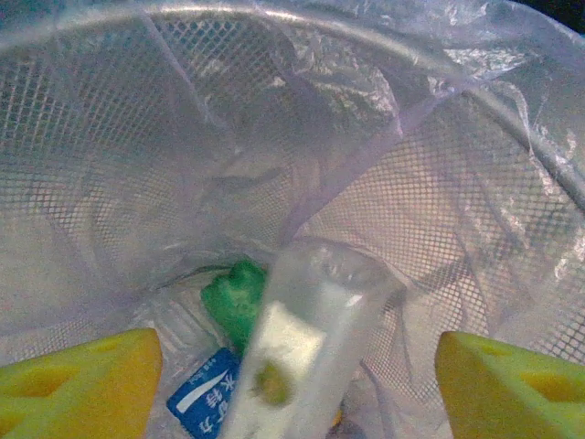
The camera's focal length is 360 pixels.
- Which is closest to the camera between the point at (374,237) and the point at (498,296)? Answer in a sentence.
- It's the point at (498,296).
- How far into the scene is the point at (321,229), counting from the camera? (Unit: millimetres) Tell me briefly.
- Looks like 243 mm.
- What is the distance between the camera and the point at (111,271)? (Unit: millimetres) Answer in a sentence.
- I'd estimate 223 mm.
